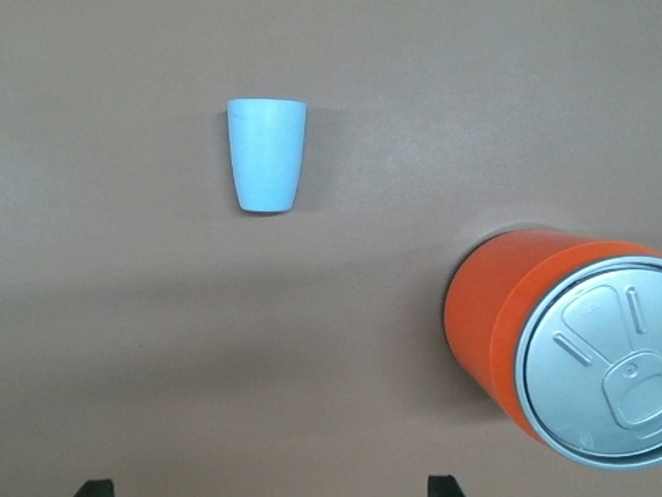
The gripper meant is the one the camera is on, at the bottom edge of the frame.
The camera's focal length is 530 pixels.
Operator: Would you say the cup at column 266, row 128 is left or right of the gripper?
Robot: left
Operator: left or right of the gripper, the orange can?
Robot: right
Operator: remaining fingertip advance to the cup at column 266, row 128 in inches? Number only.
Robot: 14.3
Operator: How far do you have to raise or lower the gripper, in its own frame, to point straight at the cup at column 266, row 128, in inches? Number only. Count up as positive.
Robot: 6.9
